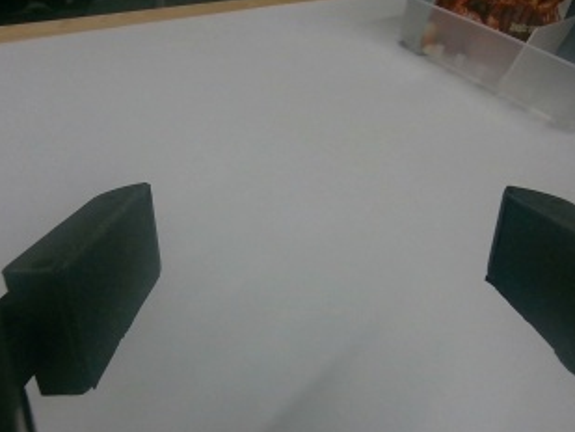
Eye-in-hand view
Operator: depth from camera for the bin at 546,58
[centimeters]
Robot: Approx. 34.7 centimeters
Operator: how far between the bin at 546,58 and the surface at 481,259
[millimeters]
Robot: Approx. 231 millimeters
